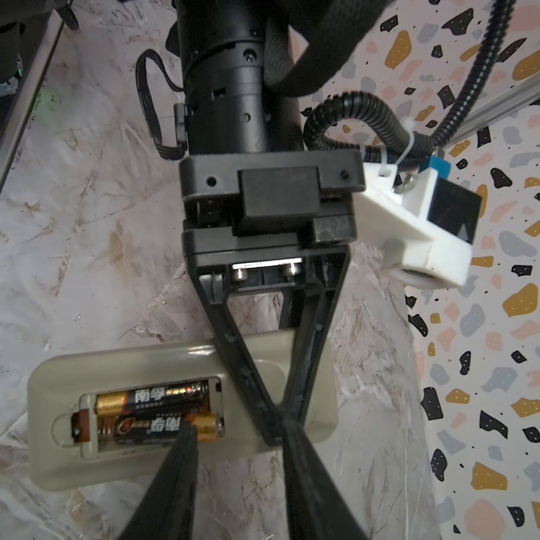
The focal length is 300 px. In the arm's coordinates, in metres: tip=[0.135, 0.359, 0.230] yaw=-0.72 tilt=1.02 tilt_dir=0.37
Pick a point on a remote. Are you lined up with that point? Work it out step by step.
Remote: at (121, 370)
Spot straight below the gripper: (83, 416)
Offset right in the image ≈ -0.023 m (as if seen from straight overhead; perspective puts the point's pixel right of the landing spot)
Offset up in the image ≈ 0.022 m
Image right, in the arm's axes = (cos(yaw), sin(yaw)) = (cos(-0.72), sin(-0.72)) = (0.752, -0.659)
Image up, in the arm's axes = (-sin(yaw), cos(yaw)) = (0.659, 0.752)
Move = offset right × image right + offset up × image up = -0.023 × (0.752, -0.659) + 0.022 × (0.659, 0.752) = (-0.003, 0.032) m
Target = tip + move = (0.135, 0.359) + (-0.003, 0.032) = (0.132, 0.391) m
Length of the move = √((-0.003)² + 0.032²) = 0.032 m
Lined up (within 0.02 m)? 0.032 ≥ 0.02, so no
